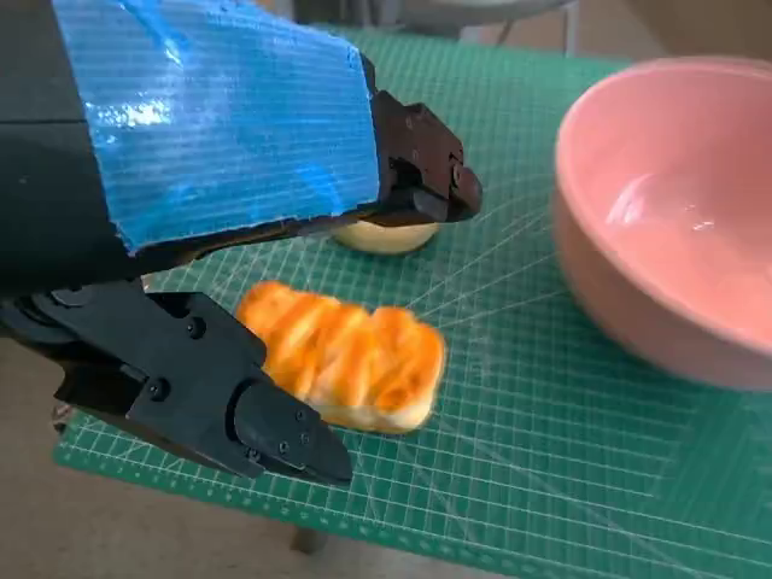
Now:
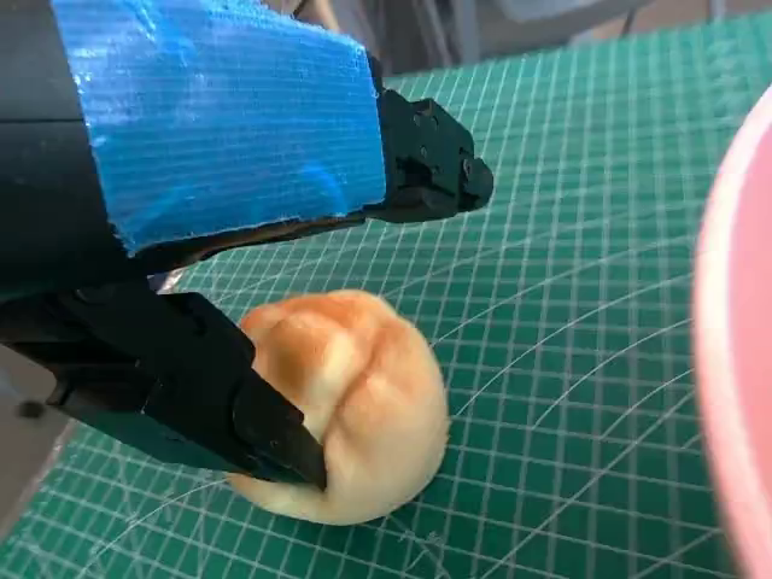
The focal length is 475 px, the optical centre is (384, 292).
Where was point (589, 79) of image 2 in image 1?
[506, 72]
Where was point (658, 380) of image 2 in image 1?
[525, 212]
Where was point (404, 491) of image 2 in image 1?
[428, 234]
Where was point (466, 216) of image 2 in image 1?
hidden
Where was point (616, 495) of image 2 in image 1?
[507, 248]
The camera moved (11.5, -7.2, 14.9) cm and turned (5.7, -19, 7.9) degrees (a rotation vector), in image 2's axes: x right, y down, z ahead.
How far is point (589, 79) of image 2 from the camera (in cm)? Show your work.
Match in image 1: (506, 72)
Lens distortion: small
Corrected for the turn = (506, 72) rotated by (-5.7, 19, -7.9) degrees = (652, 74)
Disparity in x = 652 − 589 = 63 px
Pixels from centre = 652 − 384 = 268 px
Depth = (focal length × move right − pixels from centre × move ahead) / disparity = (475 × 11.5 − 268 × 14.9) / 63 = (5462.5 − 3993.2) / 63 = 1469.3 / 63 = 23.3 cm
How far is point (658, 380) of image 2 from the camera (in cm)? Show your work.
Match in image 1: (525, 212)
Lens distortion: small
Corrected for the turn = (525, 212) rotated by (-5.7, 19, -7.9) degrees = (707, 217)
Disparity in y = 217 − 380 = -163 px
Pixels from centre = 217 − 292 = -75 px
Depth = (focal length × move down − pixels from centre × move ahead) / disparity = (475 × (-7.2) − (-75) × 14.9) / (-163) = (-3420 − (-1117.5)) / (-163) = -2302.5 / (-163) = 14.1 cm
